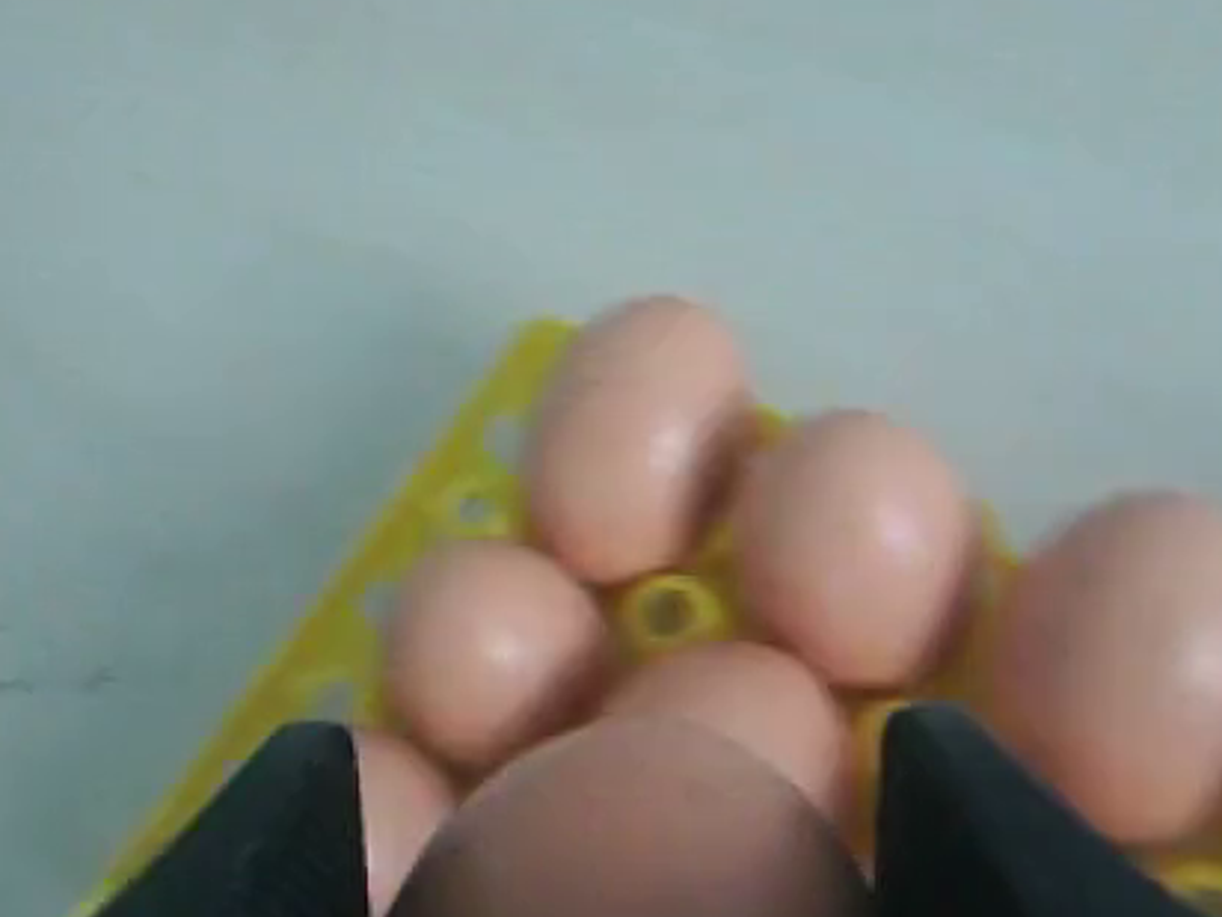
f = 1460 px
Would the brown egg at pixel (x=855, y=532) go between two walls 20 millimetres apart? nope
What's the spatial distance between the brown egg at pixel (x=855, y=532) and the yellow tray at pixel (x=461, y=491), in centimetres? 8.9 centimetres
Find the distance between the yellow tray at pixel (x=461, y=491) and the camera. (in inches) 11.5 inches
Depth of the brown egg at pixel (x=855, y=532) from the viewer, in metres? 0.233 metres
